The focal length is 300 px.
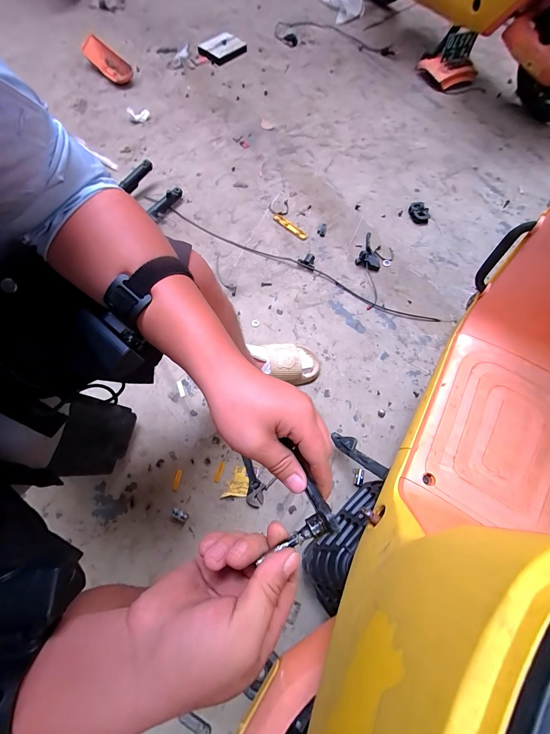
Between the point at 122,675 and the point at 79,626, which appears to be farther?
the point at 79,626

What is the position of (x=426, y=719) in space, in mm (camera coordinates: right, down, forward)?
(83, 193, 164)

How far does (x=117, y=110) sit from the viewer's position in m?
1.339

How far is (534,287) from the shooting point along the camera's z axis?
533 millimetres

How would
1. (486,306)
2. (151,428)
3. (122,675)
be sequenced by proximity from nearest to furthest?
1. (122,675)
2. (486,306)
3. (151,428)

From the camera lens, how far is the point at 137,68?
1411 mm

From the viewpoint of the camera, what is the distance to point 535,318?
1.802 feet

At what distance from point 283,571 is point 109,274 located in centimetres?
28.0

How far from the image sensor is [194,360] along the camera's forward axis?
250 mm

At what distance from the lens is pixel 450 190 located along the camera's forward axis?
1.165 meters

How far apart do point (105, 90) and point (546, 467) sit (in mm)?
2109

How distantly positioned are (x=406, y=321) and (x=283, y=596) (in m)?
0.887

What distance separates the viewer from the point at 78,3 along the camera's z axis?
1.723 metres

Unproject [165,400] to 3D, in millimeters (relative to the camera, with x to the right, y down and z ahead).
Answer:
(-316, 96, 856)

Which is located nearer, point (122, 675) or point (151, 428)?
point (122, 675)

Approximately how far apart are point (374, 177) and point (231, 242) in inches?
25.85

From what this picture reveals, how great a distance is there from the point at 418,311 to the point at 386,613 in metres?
0.873

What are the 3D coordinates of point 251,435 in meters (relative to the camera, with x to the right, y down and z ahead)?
(-0.019, 0.053, 0.230)

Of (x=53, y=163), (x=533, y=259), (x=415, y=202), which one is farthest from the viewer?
(x=415, y=202)

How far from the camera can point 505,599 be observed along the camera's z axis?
17.6 centimetres

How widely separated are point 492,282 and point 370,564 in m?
0.546

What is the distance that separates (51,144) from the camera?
0.772 feet

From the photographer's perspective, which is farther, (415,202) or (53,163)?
(415,202)
